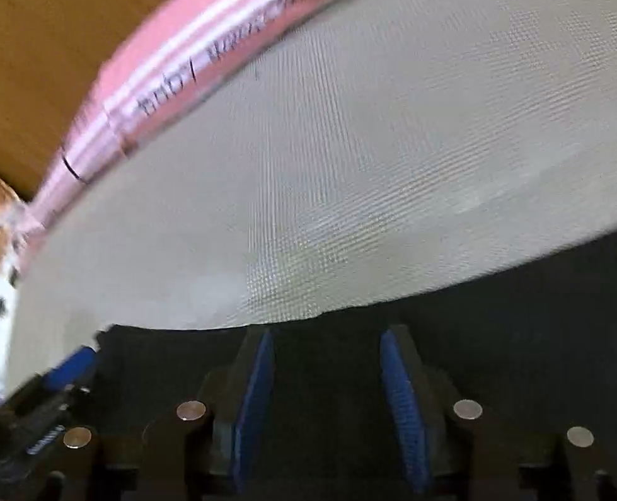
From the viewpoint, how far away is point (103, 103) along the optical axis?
1.407 feet

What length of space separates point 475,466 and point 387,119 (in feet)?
0.753

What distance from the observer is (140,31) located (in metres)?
0.397

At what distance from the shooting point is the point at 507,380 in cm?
15.0

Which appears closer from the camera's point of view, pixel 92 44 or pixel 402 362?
pixel 402 362

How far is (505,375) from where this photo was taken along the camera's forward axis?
15.2cm

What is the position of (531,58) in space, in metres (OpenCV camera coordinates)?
(0.142, -0.123, 0.197)

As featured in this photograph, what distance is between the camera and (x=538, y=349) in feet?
0.481

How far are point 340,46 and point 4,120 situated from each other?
72.7 cm

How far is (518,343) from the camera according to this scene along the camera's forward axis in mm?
153

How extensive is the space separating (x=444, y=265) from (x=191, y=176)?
268 mm

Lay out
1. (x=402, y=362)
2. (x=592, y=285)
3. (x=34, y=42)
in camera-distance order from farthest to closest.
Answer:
1. (x=34, y=42)
2. (x=592, y=285)
3. (x=402, y=362)

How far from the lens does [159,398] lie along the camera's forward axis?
259 millimetres

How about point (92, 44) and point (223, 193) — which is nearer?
point (223, 193)

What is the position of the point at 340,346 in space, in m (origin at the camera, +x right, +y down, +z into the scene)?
(0.017, 0.052, 0.206)

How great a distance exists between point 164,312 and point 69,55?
20.47 inches

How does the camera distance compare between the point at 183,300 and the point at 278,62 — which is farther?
the point at 278,62

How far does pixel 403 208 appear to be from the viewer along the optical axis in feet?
0.712

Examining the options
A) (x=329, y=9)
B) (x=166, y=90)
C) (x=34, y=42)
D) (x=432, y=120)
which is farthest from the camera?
(x=34, y=42)

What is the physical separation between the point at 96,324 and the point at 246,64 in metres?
0.335

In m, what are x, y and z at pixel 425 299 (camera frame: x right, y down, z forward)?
(0.059, 0.025, 0.189)

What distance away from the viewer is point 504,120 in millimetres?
196

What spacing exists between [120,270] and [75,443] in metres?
0.358
